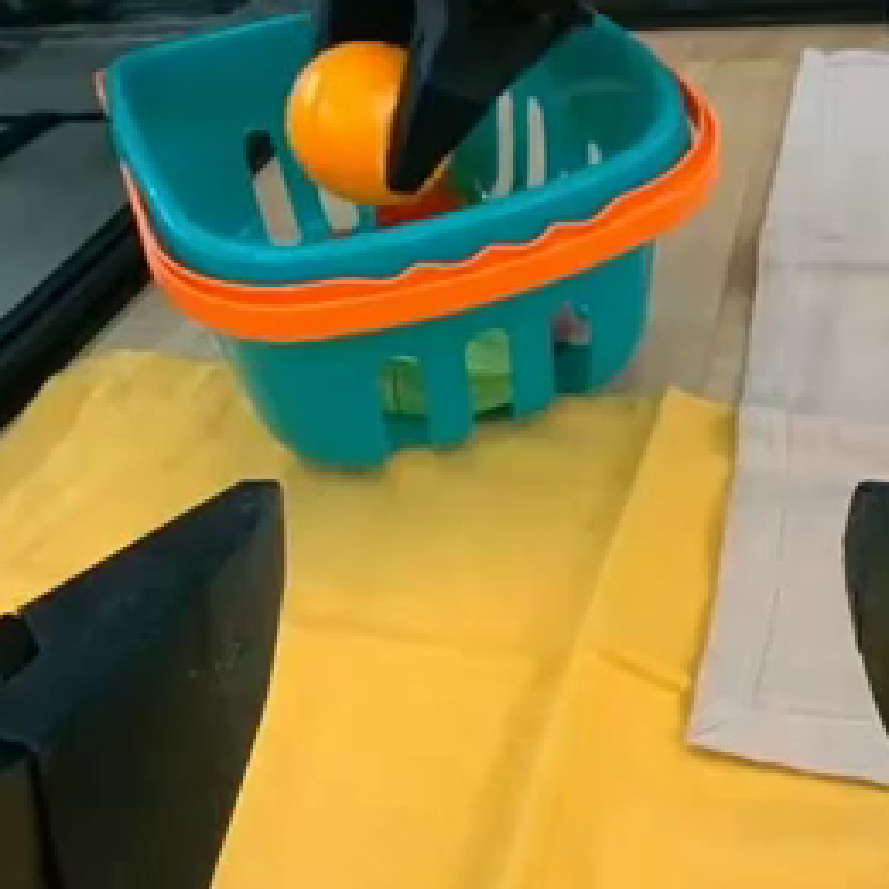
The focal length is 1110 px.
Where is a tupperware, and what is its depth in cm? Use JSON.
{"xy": [412, 261], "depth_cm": 28.1}
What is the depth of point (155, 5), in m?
3.581
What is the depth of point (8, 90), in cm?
335.7
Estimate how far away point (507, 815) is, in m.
0.238
